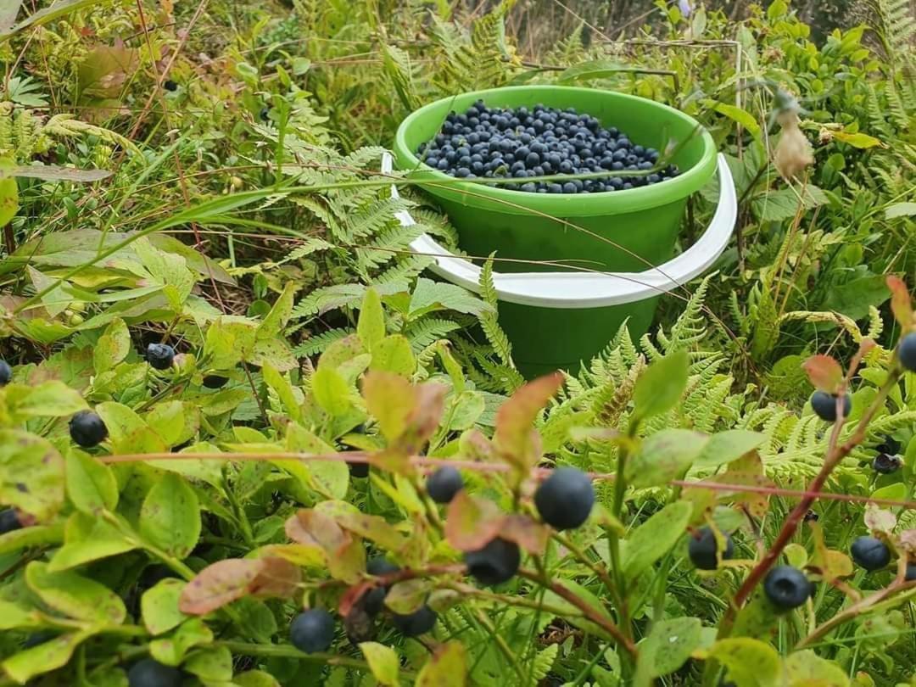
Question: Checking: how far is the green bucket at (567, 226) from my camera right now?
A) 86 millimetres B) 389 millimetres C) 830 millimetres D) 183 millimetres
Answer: C)

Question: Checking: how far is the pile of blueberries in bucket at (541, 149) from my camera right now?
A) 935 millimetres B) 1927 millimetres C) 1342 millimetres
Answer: A)

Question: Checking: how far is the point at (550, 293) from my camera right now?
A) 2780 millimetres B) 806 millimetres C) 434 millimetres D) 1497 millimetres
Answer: B)

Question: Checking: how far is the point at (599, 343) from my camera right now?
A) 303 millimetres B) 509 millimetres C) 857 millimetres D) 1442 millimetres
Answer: C)

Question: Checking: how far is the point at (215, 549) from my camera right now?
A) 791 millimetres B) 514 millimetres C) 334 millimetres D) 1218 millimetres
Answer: B)

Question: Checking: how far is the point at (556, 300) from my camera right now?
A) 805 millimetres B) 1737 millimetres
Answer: A)

